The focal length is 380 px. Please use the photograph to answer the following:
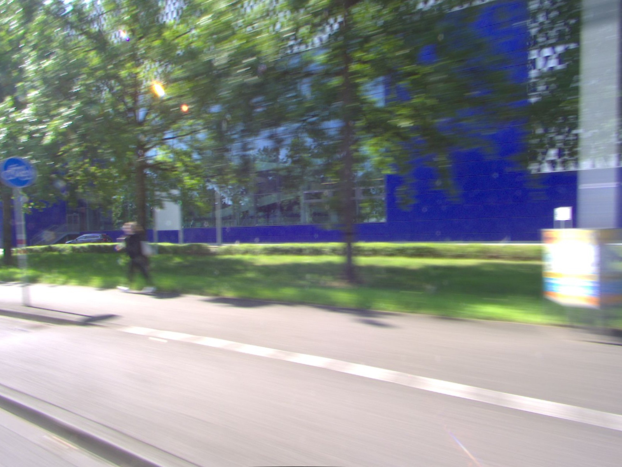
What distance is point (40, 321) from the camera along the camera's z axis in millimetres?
6745

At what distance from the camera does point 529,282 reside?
1055 centimetres

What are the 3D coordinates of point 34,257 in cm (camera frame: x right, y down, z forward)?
(-1780, 147, 2383)

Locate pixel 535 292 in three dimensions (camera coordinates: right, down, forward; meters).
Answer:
(4.99, 1.27, 8.70)

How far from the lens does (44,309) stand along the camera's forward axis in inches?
285

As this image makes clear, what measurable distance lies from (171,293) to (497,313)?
6.55 metres

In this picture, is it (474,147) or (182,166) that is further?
(182,166)

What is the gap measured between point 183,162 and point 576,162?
1388 cm

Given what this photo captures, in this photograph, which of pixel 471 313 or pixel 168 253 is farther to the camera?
pixel 168 253

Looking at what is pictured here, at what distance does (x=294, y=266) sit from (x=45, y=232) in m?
46.8

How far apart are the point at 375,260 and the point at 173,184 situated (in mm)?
10139

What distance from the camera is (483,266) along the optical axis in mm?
13809

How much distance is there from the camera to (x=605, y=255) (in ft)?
15.2

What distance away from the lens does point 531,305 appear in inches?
270

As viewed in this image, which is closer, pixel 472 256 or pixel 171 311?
pixel 171 311

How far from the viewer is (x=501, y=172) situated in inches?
1115

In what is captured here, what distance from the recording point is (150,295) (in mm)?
8446

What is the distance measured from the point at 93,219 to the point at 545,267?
187 feet

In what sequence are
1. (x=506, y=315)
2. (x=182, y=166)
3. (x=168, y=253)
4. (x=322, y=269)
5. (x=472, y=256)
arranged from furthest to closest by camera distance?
1. (x=168, y=253)
2. (x=182, y=166)
3. (x=472, y=256)
4. (x=322, y=269)
5. (x=506, y=315)

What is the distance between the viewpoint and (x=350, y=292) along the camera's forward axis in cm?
834

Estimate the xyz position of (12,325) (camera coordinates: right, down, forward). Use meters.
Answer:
(-5.19, 1.53, 6.39)

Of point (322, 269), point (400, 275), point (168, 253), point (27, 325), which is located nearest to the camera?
point (27, 325)

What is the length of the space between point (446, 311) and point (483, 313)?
20.2 inches
